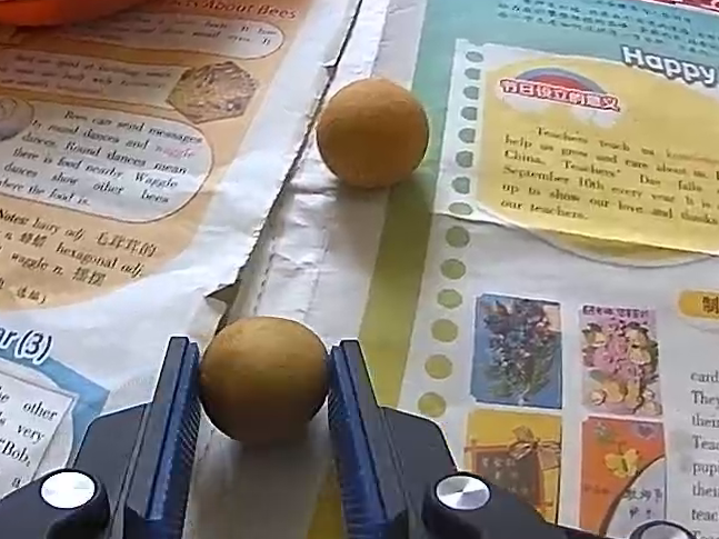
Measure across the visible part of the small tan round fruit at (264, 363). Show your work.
True size ≈ 2.4 cm
Edges: (264, 316), (264, 447)
Size in pixels = 447 - 316 = 131 px
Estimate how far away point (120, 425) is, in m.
0.092
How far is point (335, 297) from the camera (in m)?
0.146
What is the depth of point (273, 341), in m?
0.115
